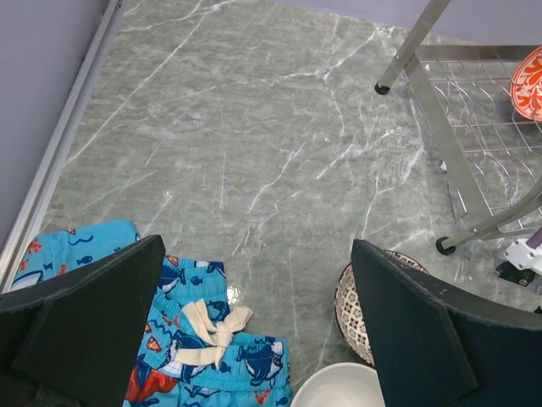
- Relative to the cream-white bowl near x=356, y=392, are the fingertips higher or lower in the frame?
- In the frame, the fingertips appear higher than the cream-white bowl near x=356, y=392.
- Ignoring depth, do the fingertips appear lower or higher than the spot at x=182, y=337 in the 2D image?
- In the 2D image, the fingertips appear higher than the spot at x=182, y=337.
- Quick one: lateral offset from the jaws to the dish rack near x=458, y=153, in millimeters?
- Centering the tool tip on the dish rack near x=458, y=153 calls for a sideways translation of 233 mm to the right.
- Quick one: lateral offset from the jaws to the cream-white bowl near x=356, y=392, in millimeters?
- Centering the tool tip on the cream-white bowl near x=356, y=392 calls for a sideways translation of 91 mm to the right.
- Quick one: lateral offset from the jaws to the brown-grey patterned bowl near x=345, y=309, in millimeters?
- Centering the tool tip on the brown-grey patterned bowl near x=345, y=309 calls for a sideways translation of 77 mm to the right.
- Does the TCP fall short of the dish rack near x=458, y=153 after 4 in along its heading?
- Yes
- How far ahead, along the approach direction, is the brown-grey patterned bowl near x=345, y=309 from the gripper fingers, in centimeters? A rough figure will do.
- Along where the gripper points, the separation between its tips and the brown-grey patterned bowl near x=345, y=309 is 4 cm.
